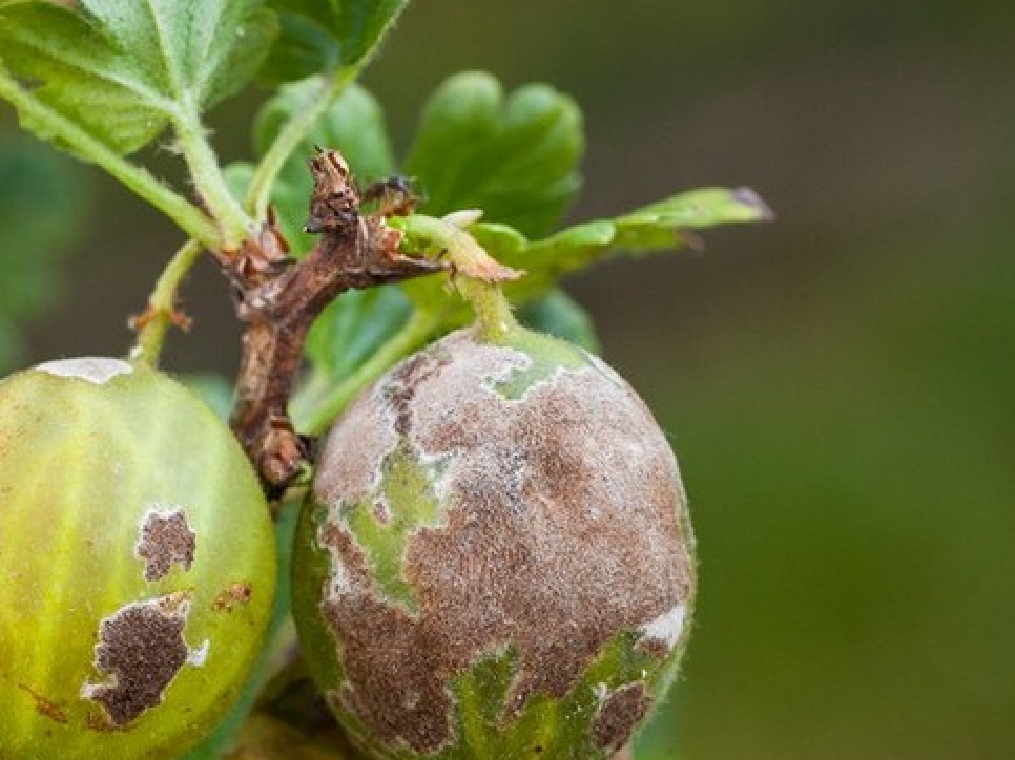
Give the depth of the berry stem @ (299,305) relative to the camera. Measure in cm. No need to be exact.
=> Close to 14 centimeters.
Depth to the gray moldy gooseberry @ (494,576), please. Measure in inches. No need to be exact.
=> Looks like 5 inches.
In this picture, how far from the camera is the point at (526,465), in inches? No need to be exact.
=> Approximately 5 inches.
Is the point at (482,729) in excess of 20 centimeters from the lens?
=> Nope
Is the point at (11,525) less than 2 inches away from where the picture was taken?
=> Nope
